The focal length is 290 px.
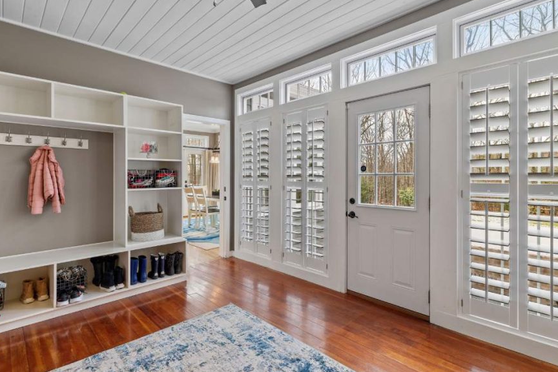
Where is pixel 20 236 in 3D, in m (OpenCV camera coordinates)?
(-2.57, 0.50, 2.97)

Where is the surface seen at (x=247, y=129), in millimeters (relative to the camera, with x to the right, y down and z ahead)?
(-474, -865, 4453)

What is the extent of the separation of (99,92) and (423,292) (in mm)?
3787

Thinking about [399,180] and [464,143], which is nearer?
[464,143]

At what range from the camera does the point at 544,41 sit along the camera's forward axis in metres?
1.98

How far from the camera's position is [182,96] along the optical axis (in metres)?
4.16

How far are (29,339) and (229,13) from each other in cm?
324

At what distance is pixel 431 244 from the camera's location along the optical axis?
2614 millimetres

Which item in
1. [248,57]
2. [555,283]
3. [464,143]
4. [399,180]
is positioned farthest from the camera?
[248,57]

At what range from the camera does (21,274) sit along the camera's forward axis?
2.95 metres

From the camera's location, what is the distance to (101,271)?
3306mm

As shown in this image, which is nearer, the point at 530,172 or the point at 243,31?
the point at 530,172

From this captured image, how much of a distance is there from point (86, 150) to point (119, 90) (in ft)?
2.69

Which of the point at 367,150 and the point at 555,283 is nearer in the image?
the point at 555,283

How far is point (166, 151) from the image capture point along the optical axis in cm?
391

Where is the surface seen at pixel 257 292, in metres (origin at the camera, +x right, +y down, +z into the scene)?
(-0.24, 1.21, 3.37)

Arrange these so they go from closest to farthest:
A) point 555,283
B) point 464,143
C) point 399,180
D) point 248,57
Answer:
point 555,283 → point 464,143 → point 399,180 → point 248,57

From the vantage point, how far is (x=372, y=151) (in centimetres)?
306

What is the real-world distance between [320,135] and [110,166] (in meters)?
2.52

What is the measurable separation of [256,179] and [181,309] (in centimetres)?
201

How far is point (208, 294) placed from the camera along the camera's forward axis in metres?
3.32

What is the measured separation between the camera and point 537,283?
209cm

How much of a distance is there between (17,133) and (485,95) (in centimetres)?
424
